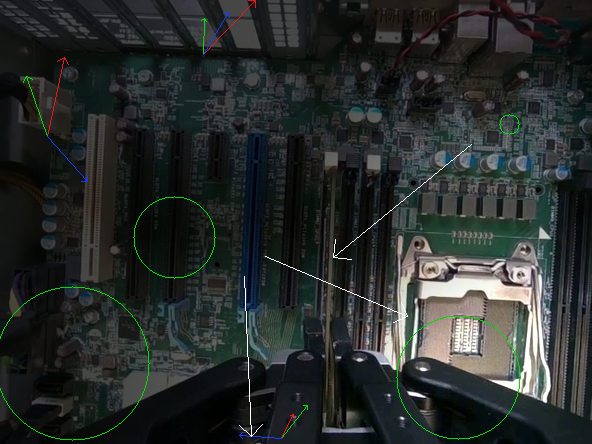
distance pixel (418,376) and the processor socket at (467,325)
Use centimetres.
10.5 cm.
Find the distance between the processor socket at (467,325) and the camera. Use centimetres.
19.1 cm.
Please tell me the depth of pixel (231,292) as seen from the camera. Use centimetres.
19.7 cm.
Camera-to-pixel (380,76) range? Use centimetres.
19.2 cm.
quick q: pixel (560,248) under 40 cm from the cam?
Yep.
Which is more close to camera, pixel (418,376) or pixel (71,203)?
Pixel (418,376).
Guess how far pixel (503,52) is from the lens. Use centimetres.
16.3 cm.
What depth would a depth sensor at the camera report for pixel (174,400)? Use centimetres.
8.6 cm.
